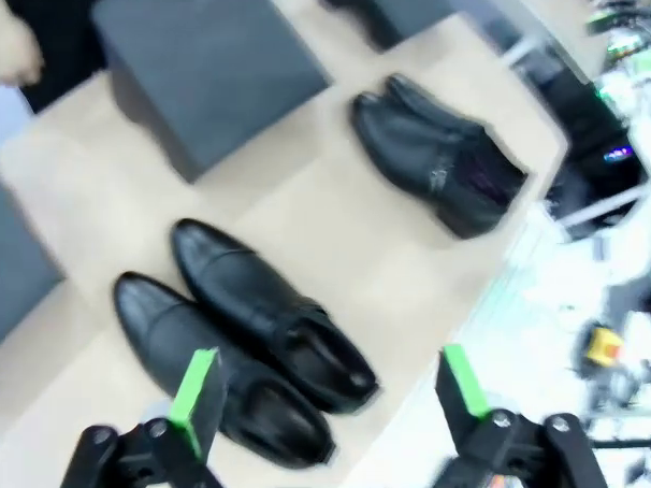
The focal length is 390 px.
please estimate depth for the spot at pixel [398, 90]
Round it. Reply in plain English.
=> The spot at pixel [398, 90] sits about 55 centimeters away.
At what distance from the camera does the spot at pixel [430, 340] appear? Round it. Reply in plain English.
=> 49 centimeters, roughly.
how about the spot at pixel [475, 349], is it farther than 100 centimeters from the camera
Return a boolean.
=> false
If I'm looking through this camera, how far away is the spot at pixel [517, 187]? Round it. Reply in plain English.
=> Estimated at 51 centimeters.
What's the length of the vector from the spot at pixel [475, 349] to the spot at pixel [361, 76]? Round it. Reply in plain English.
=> ~53 centimeters
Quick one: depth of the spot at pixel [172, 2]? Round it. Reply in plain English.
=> Around 37 centimeters.
